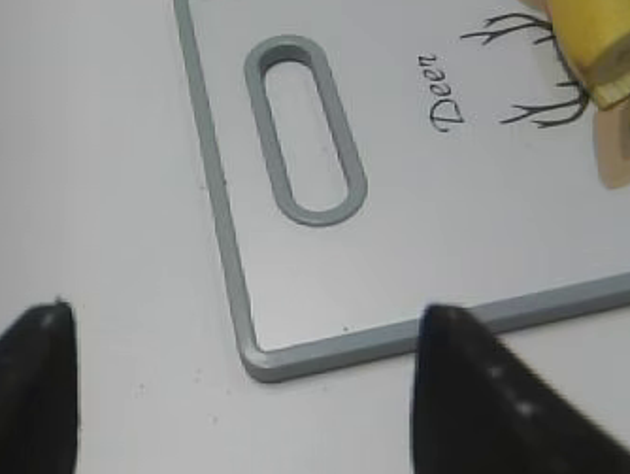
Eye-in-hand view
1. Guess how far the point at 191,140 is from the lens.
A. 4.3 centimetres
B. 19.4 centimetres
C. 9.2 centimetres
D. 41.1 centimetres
D.
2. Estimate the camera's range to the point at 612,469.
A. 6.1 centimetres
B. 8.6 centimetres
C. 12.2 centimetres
B.
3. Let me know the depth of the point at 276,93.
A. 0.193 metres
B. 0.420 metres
B.
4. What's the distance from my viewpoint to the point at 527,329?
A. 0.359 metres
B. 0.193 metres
A.
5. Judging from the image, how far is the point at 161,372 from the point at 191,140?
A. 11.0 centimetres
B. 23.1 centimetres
A.
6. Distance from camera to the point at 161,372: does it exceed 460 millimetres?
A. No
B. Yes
A.
